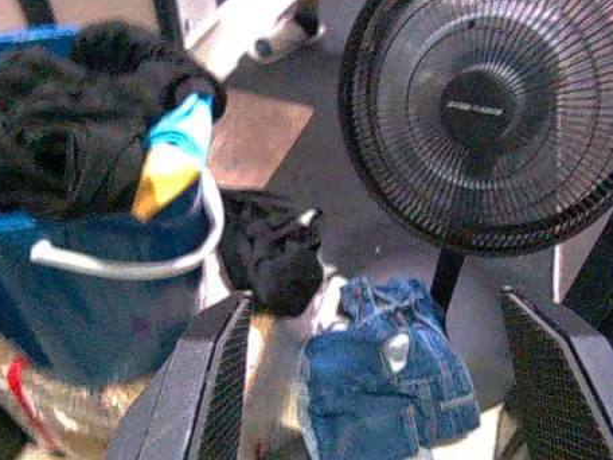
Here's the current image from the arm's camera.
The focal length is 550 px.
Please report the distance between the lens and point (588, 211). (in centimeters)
52.4 cm
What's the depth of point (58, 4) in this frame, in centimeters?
99.0 cm
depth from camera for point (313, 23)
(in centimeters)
147.1 cm
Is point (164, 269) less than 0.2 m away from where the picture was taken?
no
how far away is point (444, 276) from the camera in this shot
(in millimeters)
804 mm
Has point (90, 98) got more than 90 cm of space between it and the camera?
no
